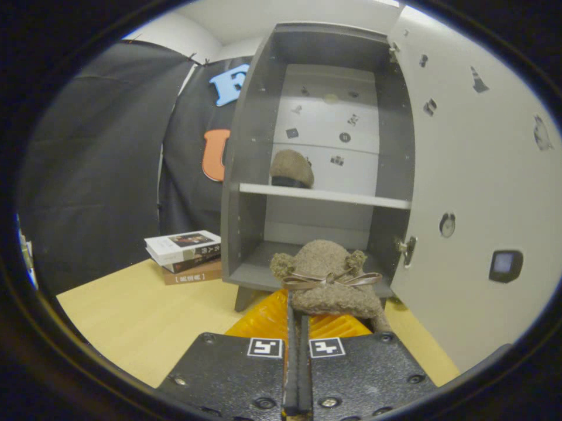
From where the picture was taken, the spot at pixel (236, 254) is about 39.7 centimeters away.
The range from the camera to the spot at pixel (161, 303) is 36.1 centimeters.
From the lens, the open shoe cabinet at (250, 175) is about 43.0 centimeters away.
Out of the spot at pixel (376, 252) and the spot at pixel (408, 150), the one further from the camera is the spot at pixel (376, 252).
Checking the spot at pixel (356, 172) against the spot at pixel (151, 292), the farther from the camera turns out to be the spot at pixel (356, 172).
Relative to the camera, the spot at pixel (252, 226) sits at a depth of 50.2 centimeters.
